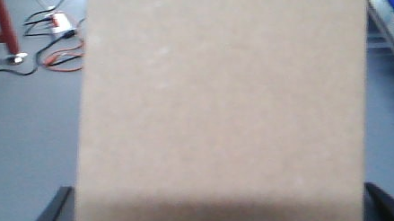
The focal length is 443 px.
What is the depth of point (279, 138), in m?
0.077
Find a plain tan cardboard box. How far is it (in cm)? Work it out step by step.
Position in the image: (220, 99)
Edges: (81, 105), (363, 110)
Size in pixels = √((363 − 81)² + (110 − 105)²) = 282 px
Physical size ≈ 4.9 cm
Depth = focal length × physical size ÷ size in pixels = 443 × 4.9 ÷ 282 = 7.7 cm
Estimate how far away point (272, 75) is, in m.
0.078
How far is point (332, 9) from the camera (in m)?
0.079
